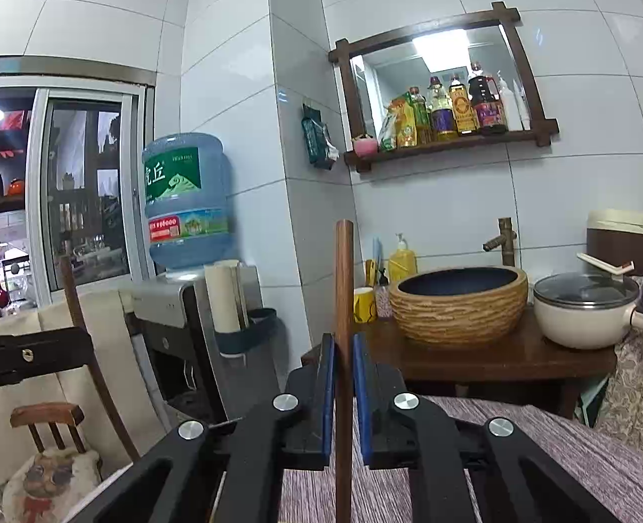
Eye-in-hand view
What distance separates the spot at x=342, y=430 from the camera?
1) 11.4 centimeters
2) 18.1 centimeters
1
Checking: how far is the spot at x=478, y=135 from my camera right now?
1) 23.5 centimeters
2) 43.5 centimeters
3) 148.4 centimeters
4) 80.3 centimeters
4
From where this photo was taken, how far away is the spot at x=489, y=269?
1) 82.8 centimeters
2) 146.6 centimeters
1
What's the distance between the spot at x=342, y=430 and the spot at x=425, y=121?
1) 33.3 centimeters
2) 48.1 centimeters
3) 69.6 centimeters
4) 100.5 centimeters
4
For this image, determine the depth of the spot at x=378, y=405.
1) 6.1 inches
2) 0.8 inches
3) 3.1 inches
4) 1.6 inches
3
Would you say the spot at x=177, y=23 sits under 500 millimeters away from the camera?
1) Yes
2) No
2
